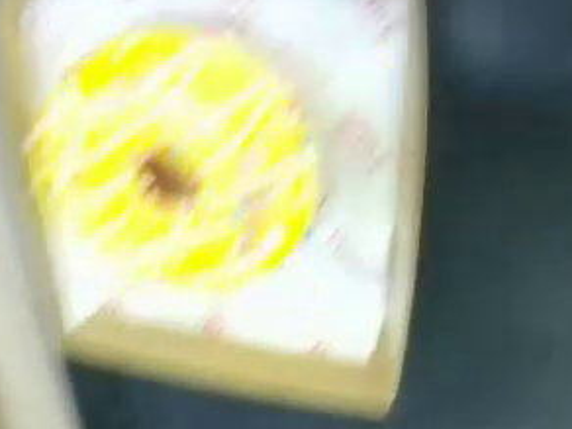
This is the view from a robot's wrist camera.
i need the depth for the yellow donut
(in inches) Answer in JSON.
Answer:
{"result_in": 8.4}
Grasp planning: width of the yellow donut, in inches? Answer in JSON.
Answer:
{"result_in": 3.5}
